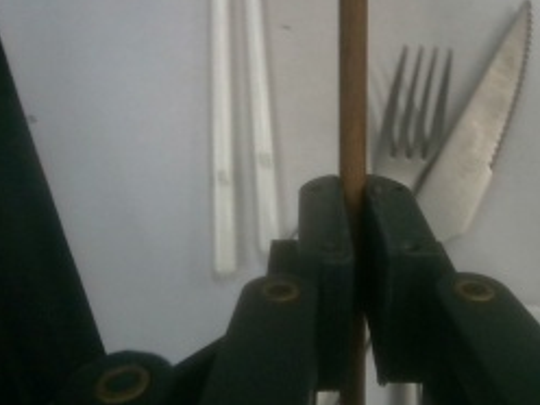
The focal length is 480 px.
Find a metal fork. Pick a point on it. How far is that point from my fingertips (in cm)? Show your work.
Where the fingertips would meet: pixel (345, 208), depth ≈ 11.2 cm
Metal fork: pixel (410, 142), depth ≈ 17.8 cm
Ahead = object depth − fingertip depth = 17.8 − 11.2 = 6.6 cm
Right of the fingertips ≈ 2.9 cm
Down from the fingertips ≈ -2.1 cm
Straight-line distance = √(ahead² + right² + down²) = √(6.6² + 2.9² + (-2.1)²) = 7.5 cm
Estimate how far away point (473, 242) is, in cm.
17.6
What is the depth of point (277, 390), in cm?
5.3
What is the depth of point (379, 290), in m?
0.079
